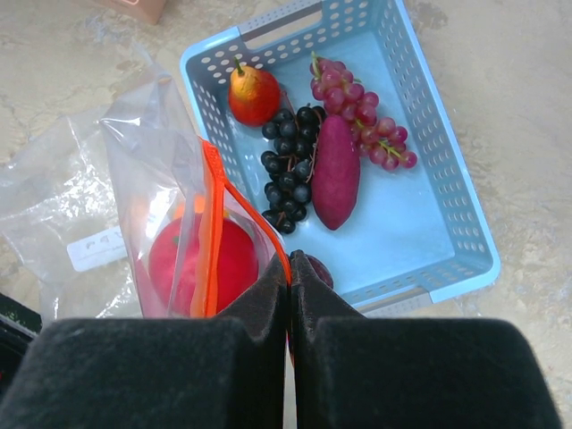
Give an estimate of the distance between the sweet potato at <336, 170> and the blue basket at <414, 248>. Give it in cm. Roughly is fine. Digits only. 13
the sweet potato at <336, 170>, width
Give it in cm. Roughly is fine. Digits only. 5
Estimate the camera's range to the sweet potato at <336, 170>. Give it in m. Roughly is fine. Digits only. 0.34
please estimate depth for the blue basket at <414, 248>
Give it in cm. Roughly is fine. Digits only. 38
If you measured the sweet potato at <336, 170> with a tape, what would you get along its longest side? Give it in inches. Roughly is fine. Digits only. 4
